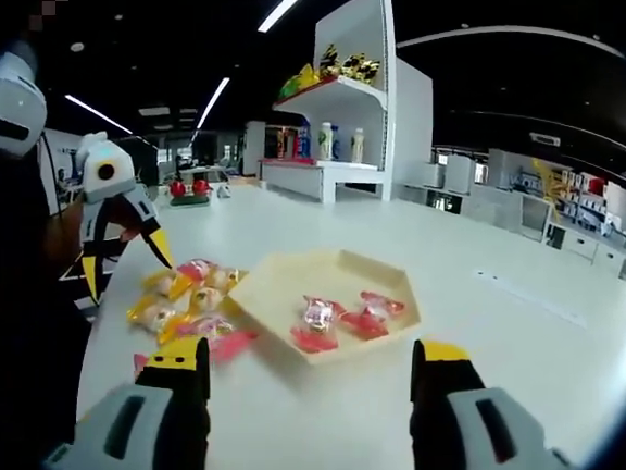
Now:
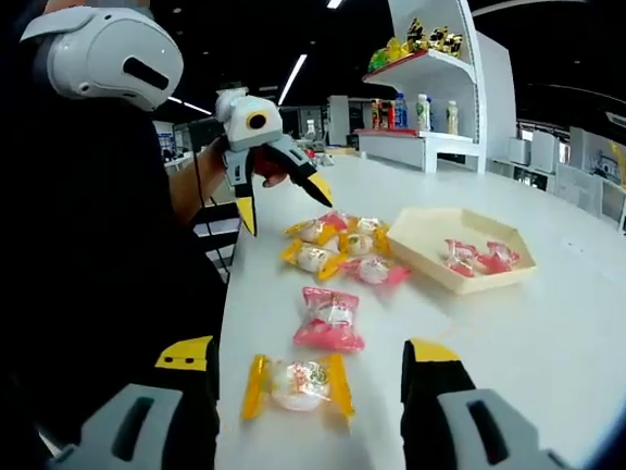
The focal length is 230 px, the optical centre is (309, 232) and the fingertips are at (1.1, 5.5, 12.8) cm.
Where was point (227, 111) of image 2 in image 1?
[83, 158]
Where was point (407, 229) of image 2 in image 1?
[259, 284]
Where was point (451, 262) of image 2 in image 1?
[302, 327]
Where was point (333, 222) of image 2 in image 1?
[190, 273]
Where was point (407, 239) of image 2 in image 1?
[252, 299]
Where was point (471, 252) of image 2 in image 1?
[331, 312]
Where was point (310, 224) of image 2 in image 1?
[166, 276]
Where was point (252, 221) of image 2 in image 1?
[94, 283]
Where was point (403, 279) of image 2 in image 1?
[245, 346]
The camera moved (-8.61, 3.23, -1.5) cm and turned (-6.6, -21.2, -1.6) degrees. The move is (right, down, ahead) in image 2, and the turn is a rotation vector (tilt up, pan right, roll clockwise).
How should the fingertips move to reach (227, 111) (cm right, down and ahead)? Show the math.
Match in image 1: (83, 158)
Lens distortion: too large to triangulate
Estimated depth ≈ 24.5 cm
Right of the camera ≈ -10.2 cm
Down from the camera ≈ -15.1 cm
From the fingertips = (right, down, depth) − fingertips = (-10.2, -15.1, 24.5) − (1.1, 5.5, 12.8) = (-11.3, -20.6, 11.7) cm
Would closing now pinch that exact spot? no
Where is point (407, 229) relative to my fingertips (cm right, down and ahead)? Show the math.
Match in image 1: (259, 284)
Lens distortion: too large to triangulate
Estimated depth ≈ 30.5 cm
Right of the camera ≈ 13.7 cm
Down from the camera ≈ -0.5 cm
From the fingertips = (right, down, depth) − fingertips = (13.7, -0.5, 30.5) − (1.1, 5.5, 12.8) = (12.6, -6.0, 17.7) cm
Would closing now pinch that exact spot? no
